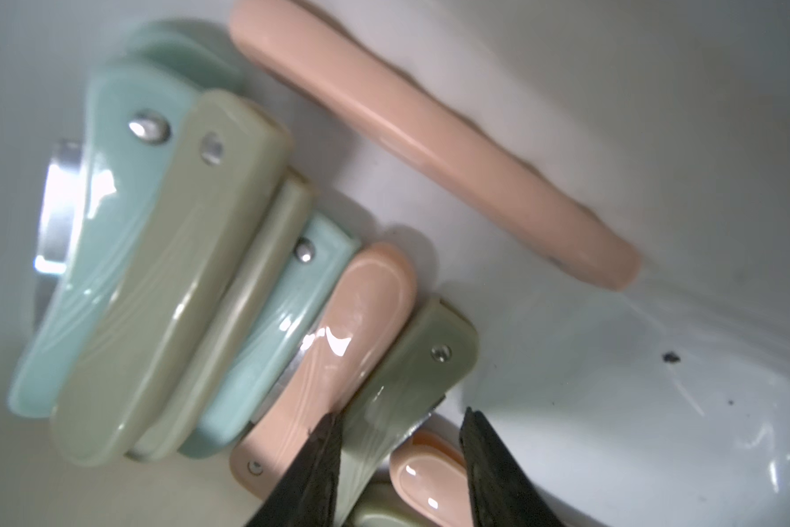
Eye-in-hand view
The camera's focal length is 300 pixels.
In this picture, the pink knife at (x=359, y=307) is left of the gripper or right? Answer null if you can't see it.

Left

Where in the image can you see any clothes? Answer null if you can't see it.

null

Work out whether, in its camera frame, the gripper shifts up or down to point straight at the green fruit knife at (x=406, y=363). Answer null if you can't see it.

Up

